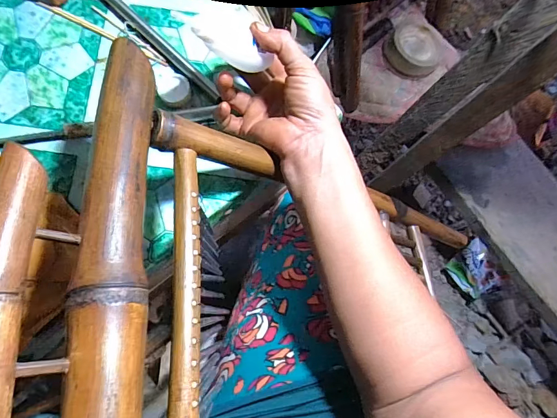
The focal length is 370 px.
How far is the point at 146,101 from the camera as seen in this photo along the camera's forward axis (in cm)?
26.1

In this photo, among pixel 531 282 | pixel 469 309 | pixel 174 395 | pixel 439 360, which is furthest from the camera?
pixel 469 309

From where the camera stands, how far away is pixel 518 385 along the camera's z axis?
0.853 m

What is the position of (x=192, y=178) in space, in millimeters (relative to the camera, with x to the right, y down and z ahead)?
(-63, -23, 275)

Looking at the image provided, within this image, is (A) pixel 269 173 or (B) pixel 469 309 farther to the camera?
(B) pixel 469 309

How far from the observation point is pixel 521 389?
2.797 ft

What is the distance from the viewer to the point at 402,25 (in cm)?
74.6

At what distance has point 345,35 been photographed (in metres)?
0.660

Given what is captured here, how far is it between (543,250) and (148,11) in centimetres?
75.9

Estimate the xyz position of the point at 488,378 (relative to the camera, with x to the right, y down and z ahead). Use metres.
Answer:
(0.485, 0.393, 0.865)

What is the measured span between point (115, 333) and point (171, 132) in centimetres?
14.5

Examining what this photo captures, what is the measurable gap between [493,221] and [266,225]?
48.1 cm

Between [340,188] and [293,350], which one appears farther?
[293,350]

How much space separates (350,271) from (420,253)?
22.3 cm

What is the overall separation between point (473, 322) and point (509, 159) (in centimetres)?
41.2

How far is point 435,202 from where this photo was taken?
0.992 m

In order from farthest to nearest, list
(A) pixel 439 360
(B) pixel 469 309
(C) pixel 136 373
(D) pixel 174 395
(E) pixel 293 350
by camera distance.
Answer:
(B) pixel 469 309 > (E) pixel 293 350 > (A) pixel 439 360 > (D) pixel 174 395 > (C) pixel 136 373

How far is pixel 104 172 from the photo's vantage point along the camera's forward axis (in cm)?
22.1

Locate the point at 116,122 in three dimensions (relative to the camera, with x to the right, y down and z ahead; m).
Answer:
(-0.103, -0.055, 0.238)

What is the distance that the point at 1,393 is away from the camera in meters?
0.152

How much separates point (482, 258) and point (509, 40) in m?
0.630

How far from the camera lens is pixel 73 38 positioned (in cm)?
39.8
